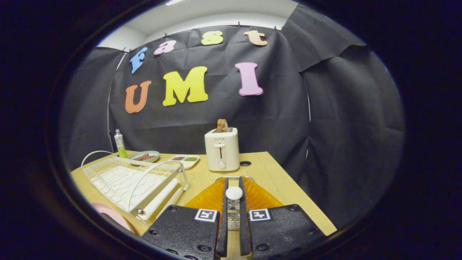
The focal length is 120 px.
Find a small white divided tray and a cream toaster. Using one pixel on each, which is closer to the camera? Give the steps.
Small white divided tray: at (188, 163), depth ≈ 49.4 cm
Cream toaster: at (222, 142), depth ≈ 39.5 cm
Compare the depths: 39.5 < 49.4
Answer: cream toaster
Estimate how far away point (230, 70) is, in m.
0.683
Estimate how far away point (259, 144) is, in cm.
73.7
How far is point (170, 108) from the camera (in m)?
0.691
